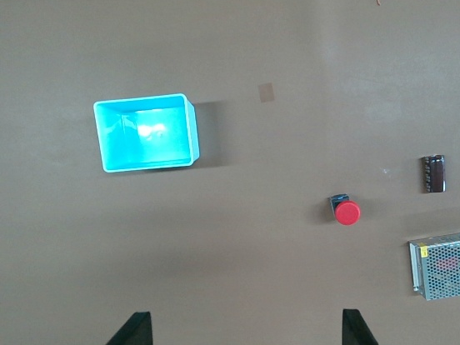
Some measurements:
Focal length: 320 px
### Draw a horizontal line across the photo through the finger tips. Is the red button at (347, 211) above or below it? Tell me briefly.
The red button at (347, 211) appears above the finger tips in the photo.

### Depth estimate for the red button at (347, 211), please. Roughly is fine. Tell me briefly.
It's about 498 mm away.

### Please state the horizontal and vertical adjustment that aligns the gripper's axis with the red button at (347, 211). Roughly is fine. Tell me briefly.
Just 130 mm right and 9 mm up.

